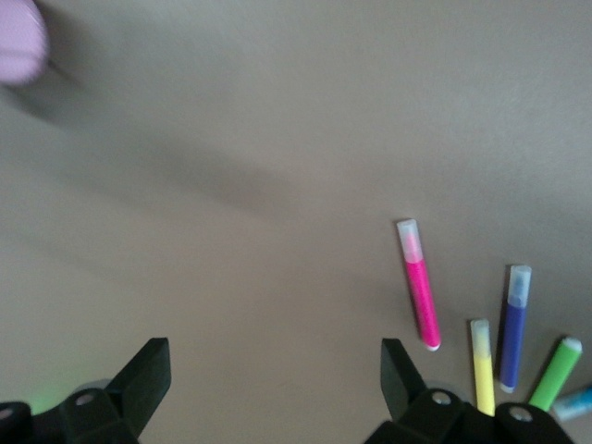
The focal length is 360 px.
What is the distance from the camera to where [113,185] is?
32.9cm

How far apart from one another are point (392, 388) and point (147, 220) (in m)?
0.280

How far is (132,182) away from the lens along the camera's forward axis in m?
0.326

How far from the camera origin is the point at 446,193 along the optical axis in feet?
0.980

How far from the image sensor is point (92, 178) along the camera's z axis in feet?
1.081

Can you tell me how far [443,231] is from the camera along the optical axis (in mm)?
310

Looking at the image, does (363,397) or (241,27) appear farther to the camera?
(363,397)

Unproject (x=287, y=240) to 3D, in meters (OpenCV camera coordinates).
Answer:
(-0.010, 0.013, 0.329)

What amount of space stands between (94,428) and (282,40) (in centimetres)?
26.9

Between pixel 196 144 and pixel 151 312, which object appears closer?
pixel 196 144

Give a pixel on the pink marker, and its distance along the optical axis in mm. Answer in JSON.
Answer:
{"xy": [422, 287], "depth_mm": 321}

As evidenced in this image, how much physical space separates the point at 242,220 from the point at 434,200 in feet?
0.551

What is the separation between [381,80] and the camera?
27.4 centimetres

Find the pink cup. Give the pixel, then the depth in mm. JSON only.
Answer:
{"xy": [19, 42], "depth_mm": 284}

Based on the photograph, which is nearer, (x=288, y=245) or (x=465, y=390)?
(x=288, y=245)

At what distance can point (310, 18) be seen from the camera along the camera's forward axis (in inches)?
10.43

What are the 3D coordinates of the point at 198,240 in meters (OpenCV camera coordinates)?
(-0.095, 0.014, 0.339)

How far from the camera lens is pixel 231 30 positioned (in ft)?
0.898

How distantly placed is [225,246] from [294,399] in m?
0.192
